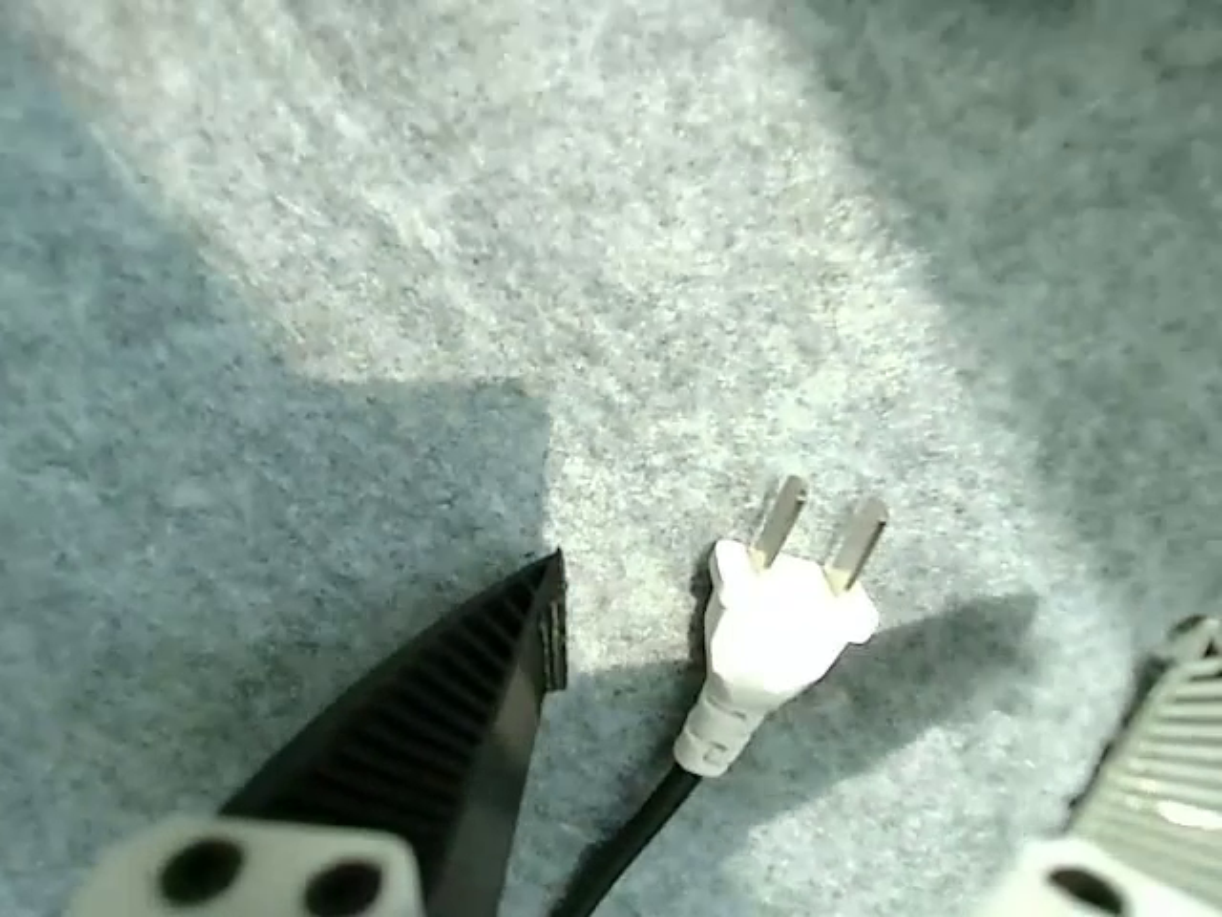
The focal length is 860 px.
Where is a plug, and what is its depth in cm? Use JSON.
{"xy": [783, 612], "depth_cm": 13.0}
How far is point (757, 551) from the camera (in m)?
0.129
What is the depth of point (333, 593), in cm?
13.2
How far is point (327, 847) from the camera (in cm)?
7.2
